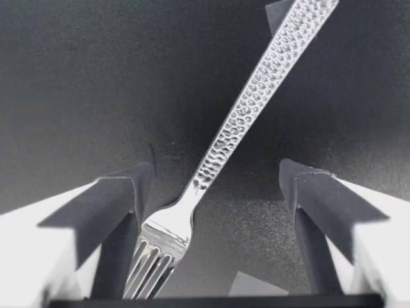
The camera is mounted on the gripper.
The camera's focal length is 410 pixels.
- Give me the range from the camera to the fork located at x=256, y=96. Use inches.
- 7.3 inches
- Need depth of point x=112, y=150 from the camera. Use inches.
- 7.8 inches
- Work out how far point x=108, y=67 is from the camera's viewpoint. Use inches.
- 7.4 inches
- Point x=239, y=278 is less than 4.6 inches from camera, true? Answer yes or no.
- no
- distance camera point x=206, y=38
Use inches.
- 7.1 inches
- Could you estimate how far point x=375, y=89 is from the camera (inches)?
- 7.1 inches
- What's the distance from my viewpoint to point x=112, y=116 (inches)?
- 7.6 inches
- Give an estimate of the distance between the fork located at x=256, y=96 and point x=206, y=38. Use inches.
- 1.3 inches
